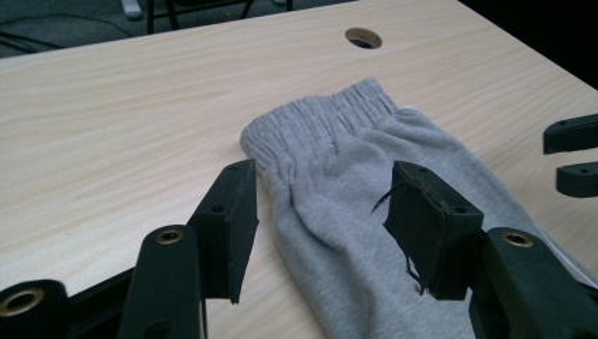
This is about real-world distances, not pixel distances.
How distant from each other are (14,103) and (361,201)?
296 millimetres

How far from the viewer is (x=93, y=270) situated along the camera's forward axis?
18.9cm

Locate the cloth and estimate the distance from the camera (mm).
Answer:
[337,133], 240 mm

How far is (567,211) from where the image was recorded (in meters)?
0.277

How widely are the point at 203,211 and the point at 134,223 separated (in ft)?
0.543

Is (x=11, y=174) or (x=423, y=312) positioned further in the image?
(x=11, y=174)

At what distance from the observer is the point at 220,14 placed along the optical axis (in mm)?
1485

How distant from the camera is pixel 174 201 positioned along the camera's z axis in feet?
0.738

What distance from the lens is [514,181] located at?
11.35 inches

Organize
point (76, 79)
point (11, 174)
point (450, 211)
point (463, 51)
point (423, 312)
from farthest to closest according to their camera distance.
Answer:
point (463, 51) → point (76, 79) → point (11, 174) → point (423, 312) → point (450, 211)

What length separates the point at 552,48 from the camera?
542 mm

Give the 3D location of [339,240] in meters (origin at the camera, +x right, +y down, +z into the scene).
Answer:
(0.026, 0.045, 0.195)

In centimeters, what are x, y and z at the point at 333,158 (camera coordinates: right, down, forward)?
(2.6, -0.8, 23.1)

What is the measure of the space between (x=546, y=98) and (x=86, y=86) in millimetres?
517

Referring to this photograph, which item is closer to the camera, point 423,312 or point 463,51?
point 423,312

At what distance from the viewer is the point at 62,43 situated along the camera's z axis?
1.250m

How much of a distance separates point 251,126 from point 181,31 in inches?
7.77

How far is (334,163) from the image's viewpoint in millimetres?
230
